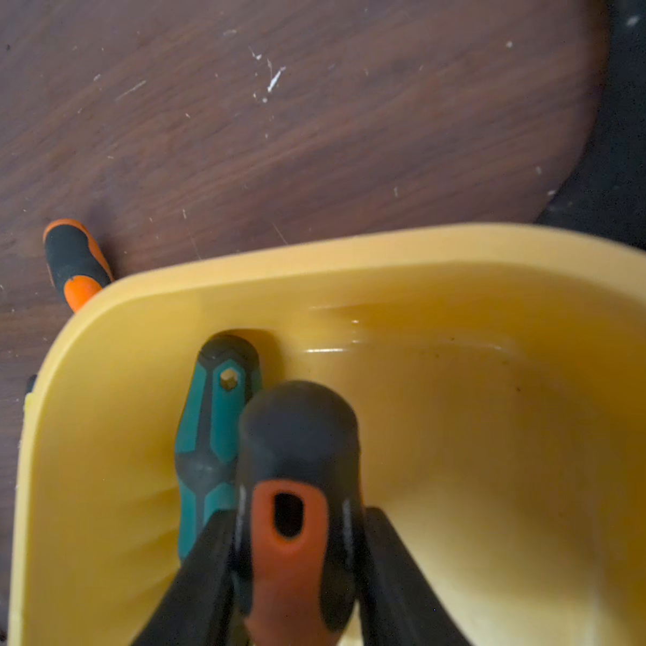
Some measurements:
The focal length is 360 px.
Based on the wrist camera, what up or down move of the end effector aligns it with the green screwdriver at (210,442) (centimeters)?

up 0.5

Estimate how far the green screwdriver at (210,442) sits to the left or right of the gripper tips. Use centimeters.

left 2.8

How much more forward travel do the fingers need to be level with the green screwdriver at (210,442) (centimeters)? Leave out the unit.

2.5

